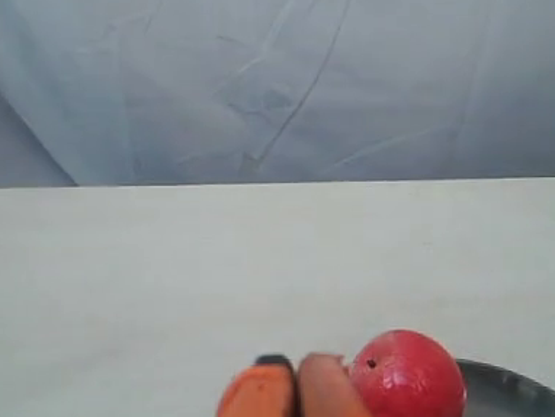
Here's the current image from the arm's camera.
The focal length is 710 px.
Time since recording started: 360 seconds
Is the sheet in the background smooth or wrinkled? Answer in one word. Wrinkled
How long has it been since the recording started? It has been 360 seconds since the recording started.
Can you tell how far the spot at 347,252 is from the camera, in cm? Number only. 66.7
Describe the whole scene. A pale tabletop stretches back to a creased, bluish-grey sheet. At the bottom, orange gripper fingers are next to a shiny, round red object that looks like a fruit. Part of a dark, round-edged item shows in the lower right corner.
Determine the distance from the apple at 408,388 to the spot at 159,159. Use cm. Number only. 49.1
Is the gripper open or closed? The gripper looks closed or nearly closed, with its fingers close together.
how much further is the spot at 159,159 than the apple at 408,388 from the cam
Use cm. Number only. 39.5
